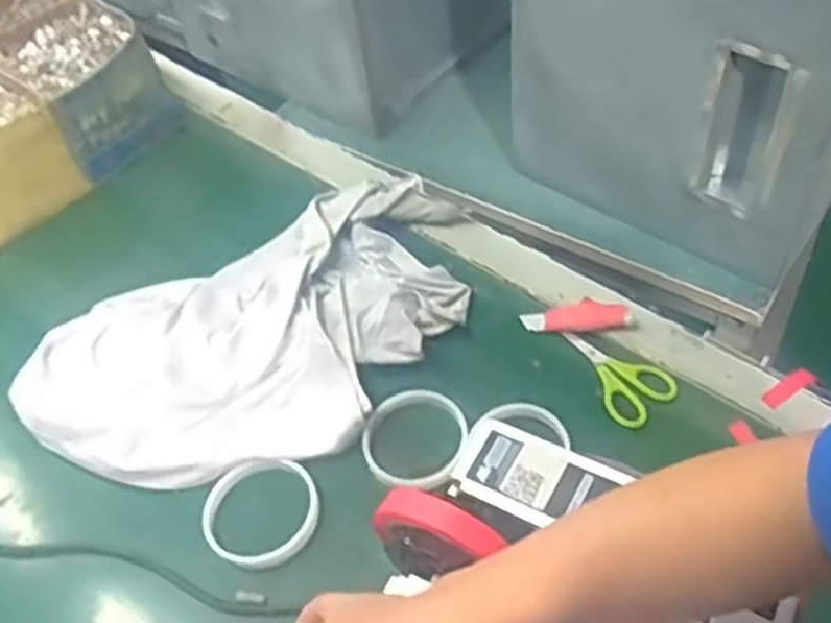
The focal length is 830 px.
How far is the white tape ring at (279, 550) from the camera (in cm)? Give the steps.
Endpoints: (201, 515), (321, 515)
Physical span ≈ 9.2 cm
Span in the image = 321 - 201 = 120 px
Distance = focal length · physical span / span in the image = 830 · 9.2 / 120 = 63.6 cm
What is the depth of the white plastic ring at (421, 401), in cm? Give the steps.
Endpoints: (360, 439), (467, 439)
Physical span ≈ 8.7 cm
Span in the image = 467 - 360 = 107 px
Distance = focal length · physical span / span in the image = 830 · 8.7 / 107 = 67.5 cm
